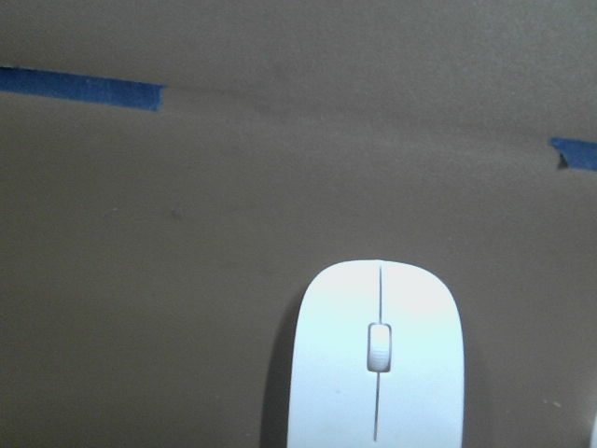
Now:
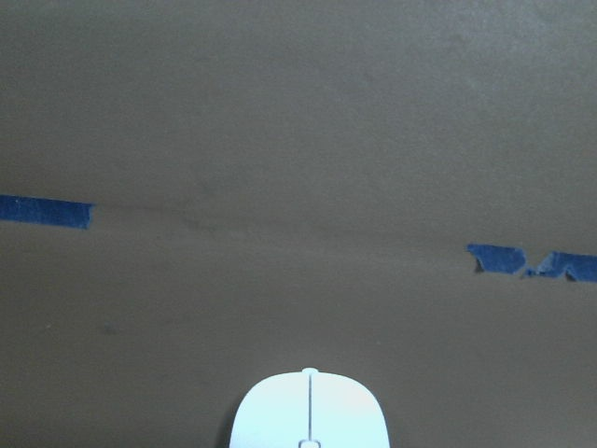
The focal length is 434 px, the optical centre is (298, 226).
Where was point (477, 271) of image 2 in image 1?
[560, 166]
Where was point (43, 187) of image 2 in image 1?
[114, 67]
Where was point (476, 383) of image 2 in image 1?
[551, 284]
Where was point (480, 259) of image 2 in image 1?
[565, 154]
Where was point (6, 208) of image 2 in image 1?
[77, 88]
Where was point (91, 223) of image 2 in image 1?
[161, 105]
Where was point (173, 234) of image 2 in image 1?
[243, 119]
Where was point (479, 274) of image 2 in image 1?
[563, 170]
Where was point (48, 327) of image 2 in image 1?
[114, 209]
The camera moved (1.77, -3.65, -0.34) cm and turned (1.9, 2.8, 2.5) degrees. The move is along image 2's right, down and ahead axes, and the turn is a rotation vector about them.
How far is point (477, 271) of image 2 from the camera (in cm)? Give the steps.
Same point in image 1: (560, 166)
Lens distortion: small
Corrected for the turn = (560, 166) rotated by (-1.9, -2.8, -2.5) degrees = (528, 171)
Parallax in y = 171 − 271 = -100 px
Pixels from centre = 171 − 226 = -55 px
Depth = (focal length × move down − pixels from centre × move ahead) ÷ parallax = (434 × (-3.65) − (-55) × (-0.34)) ÷ (-100) = (-1584.1 − 18.7) ÷ (-100) = -1602.8 ÷ (-100) = 16.0 cm
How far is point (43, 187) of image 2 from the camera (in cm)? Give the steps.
Same point in image 1: (114, 67)
Lens distortion: small
Corrected for the turn = (114, 67) rotated by (-1.9, -2.8, -2.5) degrees = (84, 88)
Parallax in y = 88 − 187 = -99 px
Pixels from centre = 88 − 226 = -138 px
Depth = (focal length × move down − pixels from centre × move ahead) ÷ parallax = (434 × (-3.65) − (-138) × (-0.34)) ÷ (-99) = (-1584.1 − 46.92) ÷ (-99) = -1631.02 ÷ (-99) = 16.5 cm
